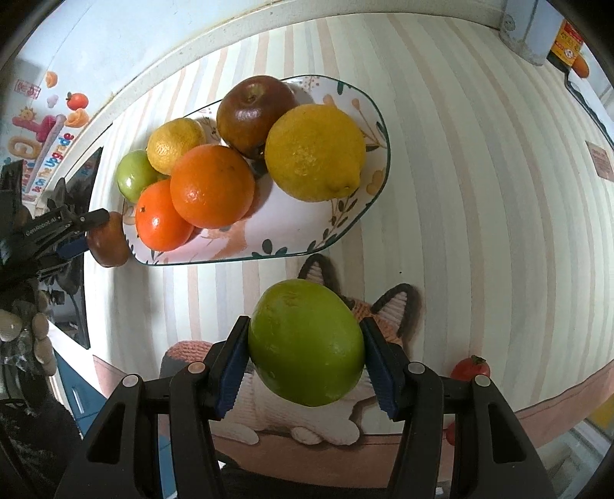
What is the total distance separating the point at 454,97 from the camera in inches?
5.82

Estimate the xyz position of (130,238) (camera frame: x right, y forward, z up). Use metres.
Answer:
(-0.189, 0.205, 0.024)

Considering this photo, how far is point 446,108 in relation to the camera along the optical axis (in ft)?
0.494

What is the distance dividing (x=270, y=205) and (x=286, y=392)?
0.136 meters

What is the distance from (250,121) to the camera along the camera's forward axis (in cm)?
13.3

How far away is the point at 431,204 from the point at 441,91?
0.122 m

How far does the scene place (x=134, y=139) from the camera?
10.49 inches

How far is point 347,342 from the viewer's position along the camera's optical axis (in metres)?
0.084

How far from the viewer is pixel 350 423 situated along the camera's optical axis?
0.158 m

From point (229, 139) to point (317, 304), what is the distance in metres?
0.132

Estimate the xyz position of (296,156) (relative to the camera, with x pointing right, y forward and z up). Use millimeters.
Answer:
(-5, 114, 53)

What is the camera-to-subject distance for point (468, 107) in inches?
5.67

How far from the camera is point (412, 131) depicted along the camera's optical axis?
0.159 m

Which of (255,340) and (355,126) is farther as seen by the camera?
(355,126)

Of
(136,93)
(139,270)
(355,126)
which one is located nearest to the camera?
(355,126)

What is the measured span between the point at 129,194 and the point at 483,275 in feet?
1.044

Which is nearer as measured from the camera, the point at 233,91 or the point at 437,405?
the point at 437,405

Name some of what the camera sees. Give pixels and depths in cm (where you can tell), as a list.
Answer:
- small red fruit (470,368): 12.0 cm
- green apple (132,177): 17.3 cm
- large green fruit (307,345): 8.1 cm
- dark bottle (567,46)
- patterned plate (345,214): 14.9 cm
- dark red apple (253,113): 13.1 cm
